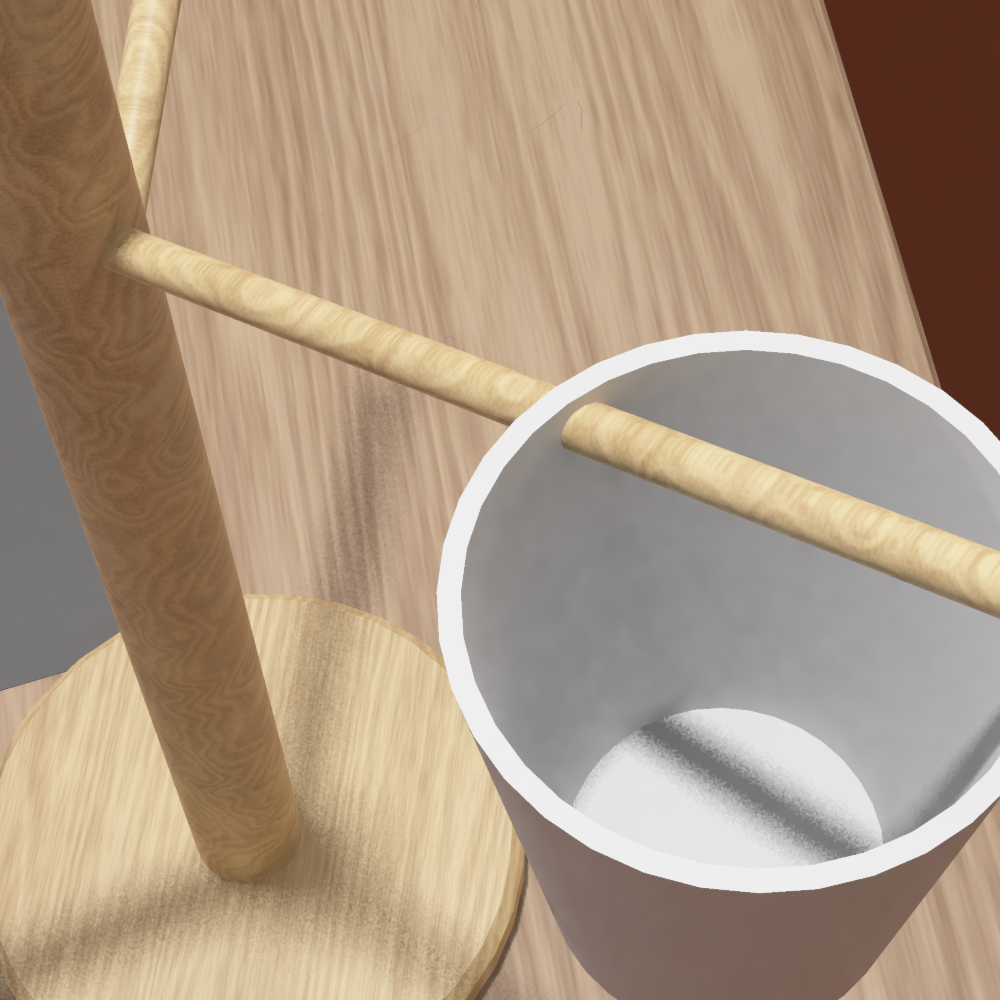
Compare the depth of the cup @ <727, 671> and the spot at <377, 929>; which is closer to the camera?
the cup @ <727, 671>
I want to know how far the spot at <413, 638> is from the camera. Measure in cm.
64.4 centimetres
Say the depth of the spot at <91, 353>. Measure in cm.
41.0 centimetres
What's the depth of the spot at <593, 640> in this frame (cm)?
37.5 centimetres
